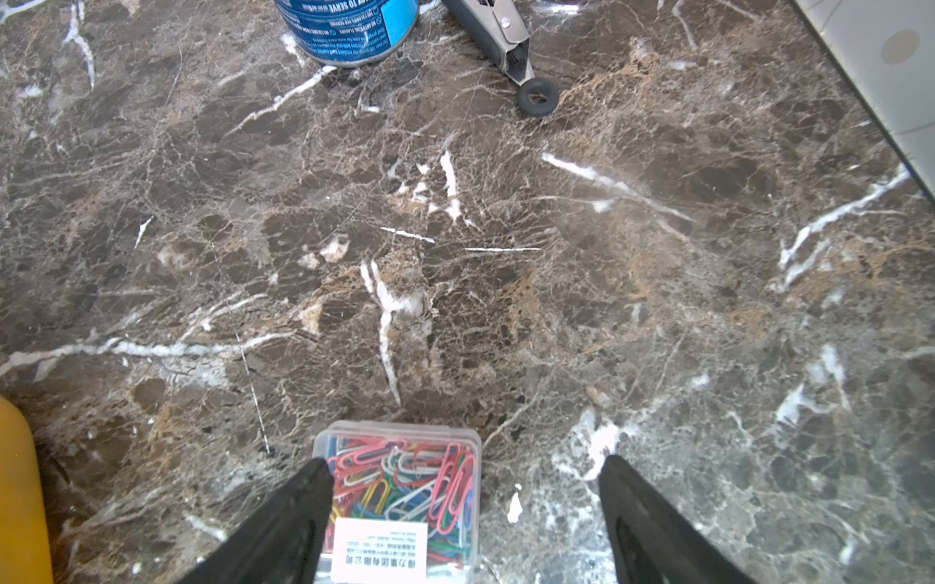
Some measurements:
In image space from the wrist cam, does the gripper go up or down toward the small black wheel?
a) up
b) down
a
In image space from the wrist cam, does the gripper go up or down toward the box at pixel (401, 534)?
a) down
b) up
a
In image space from the wrist cam, does the gripper go up or down toward the blue-labelled can?
a) up
b) down
a
What's the sideways correction so the jaws line up with the small black wheel?
a) left by 3.9 centimeters
b) right by 3.9 centimeters
b
In which lateral direction, left or right, does the box sit relative to the gripper?
a) left
b) right
a
Please say if the blue-labelled can is on the left or right of the tool.
a) left
b) right
a
What is the depth gap between the gripper fingertips and the box, along the approach direction only?
0.9 centimeters
